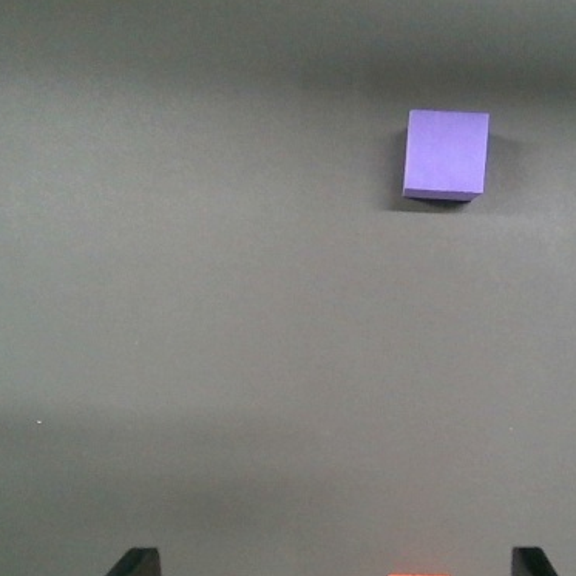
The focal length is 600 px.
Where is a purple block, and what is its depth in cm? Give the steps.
Position in the image: (447, 139)
Edge pixels: (443, 198), (448, 112)
Apparent size = sqrt((448 - 443)**2 + (198 - 112)**2) = 86 px
True size ~ 6.5 cm
Distance = focal length * true size / apparent size = 600 * 6.5 / 86 = 45.3 cm
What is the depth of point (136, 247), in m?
0.541
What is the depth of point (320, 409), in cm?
55.5
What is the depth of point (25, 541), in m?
0.588
